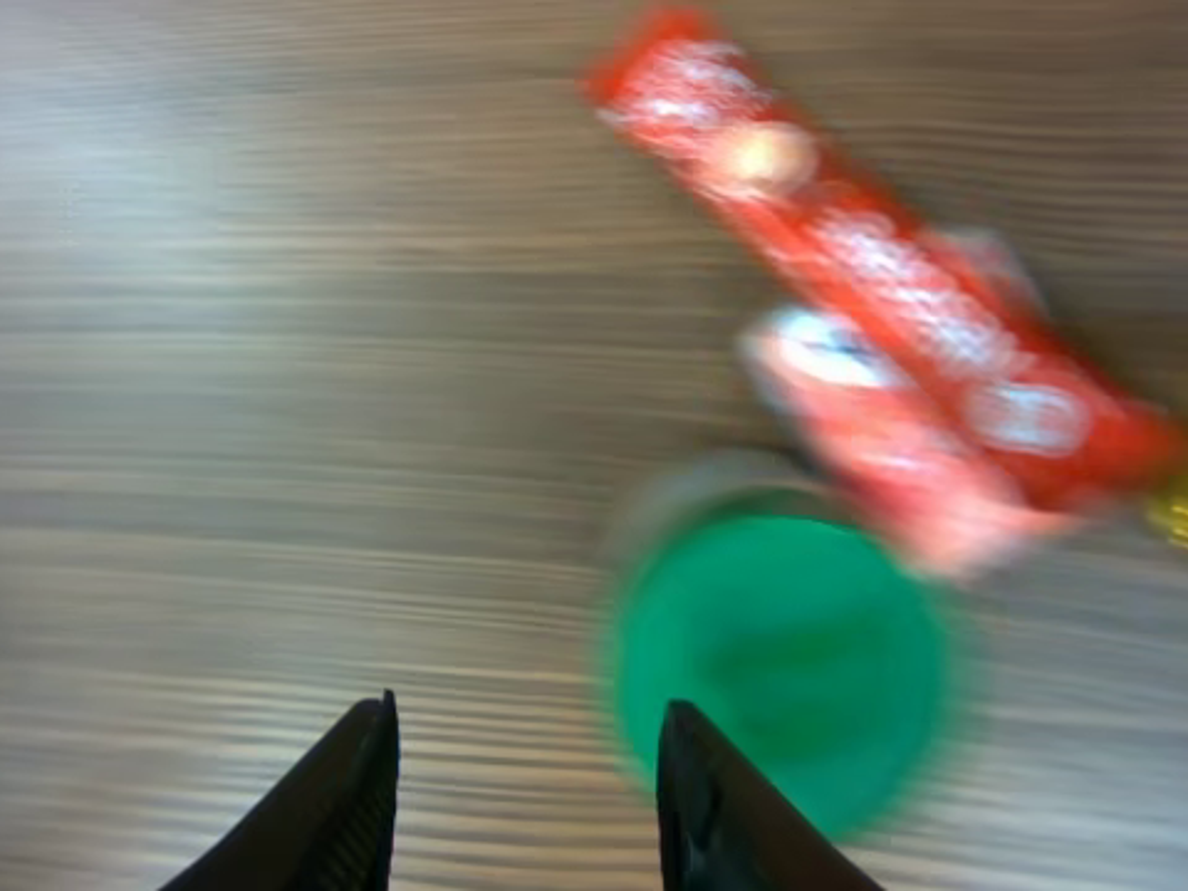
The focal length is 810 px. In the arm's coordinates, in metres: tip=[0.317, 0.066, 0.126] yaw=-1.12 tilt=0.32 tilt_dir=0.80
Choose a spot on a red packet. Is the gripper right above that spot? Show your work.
Red packet: pixel (1075, 441)
Spot straight below the gripper: (582, 503)
Error right in the picture ≈ 0.116 m
Error up in the picture ≈ 0.025 m
Picture right, in the arm's axes = (cos(yaw), sin(yaw)) = (cos(-1.12), sin(-1.12)) = (0.436, -0.900)
Picture up, in the arm's axes = (-sin(yaw), cos(yaw)) = (0.900, 0.436)
Move = error right × picture right + error up × picture up = 0.116 × (0.436, -0.900) + 0.025 × (0.900, 0.436) = (0.073, -0.093) m
New position = tip + move = (0.317, 0.066) + (0.073, -0.093) = (0.390, -0.027) m
Length of the move = √(0.073² + (-0.093)²) = 0.118 m
Lined up (within 0.02 m)? 0.118 ≥ 0.02, so no
